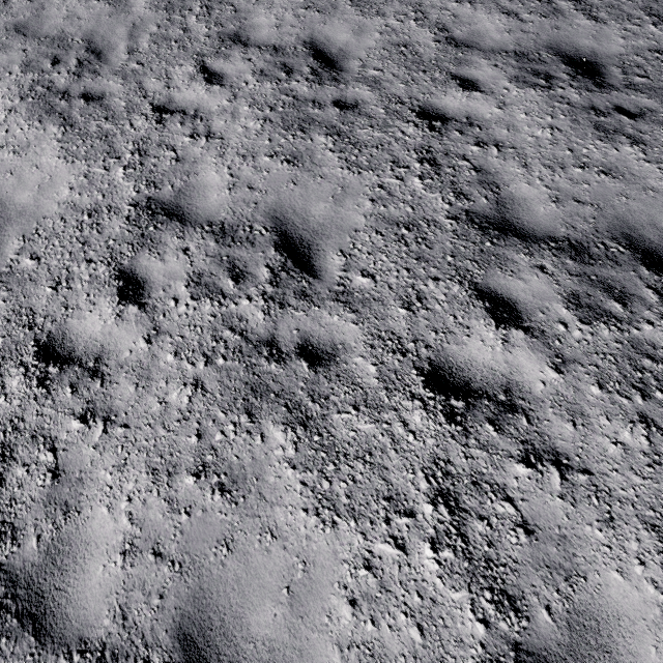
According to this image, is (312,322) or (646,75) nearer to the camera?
(312,322)

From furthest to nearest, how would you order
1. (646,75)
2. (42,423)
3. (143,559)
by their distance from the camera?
(646,75) > (42,423) > (143,559)

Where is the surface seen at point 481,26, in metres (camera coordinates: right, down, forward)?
(2.71, -5.53, 6.00)

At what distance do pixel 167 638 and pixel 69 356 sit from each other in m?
2.79

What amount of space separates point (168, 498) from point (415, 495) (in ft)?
7.05

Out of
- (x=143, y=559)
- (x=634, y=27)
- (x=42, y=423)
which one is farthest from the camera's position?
(x=634, y=27)

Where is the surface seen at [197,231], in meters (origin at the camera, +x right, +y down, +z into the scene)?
(-1.69, -1.26, 4.18)

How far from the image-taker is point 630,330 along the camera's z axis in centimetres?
331

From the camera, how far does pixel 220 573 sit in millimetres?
2662

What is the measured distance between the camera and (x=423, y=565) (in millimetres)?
2598

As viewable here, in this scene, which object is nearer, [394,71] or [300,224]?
[300,224]

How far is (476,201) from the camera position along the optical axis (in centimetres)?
418

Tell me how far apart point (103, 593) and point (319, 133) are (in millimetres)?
5725

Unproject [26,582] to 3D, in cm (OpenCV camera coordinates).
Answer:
(-252, 207, 274)

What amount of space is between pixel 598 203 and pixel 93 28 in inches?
358

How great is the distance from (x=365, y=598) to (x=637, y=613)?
76.5 inches

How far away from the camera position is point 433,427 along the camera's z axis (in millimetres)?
3023

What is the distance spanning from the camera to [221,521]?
9.23 ft

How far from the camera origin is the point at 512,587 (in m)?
2.50

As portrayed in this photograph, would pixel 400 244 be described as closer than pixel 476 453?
No

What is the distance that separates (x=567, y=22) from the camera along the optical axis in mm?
5980

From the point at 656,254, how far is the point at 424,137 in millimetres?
3175

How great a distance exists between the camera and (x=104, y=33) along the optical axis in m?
6.21
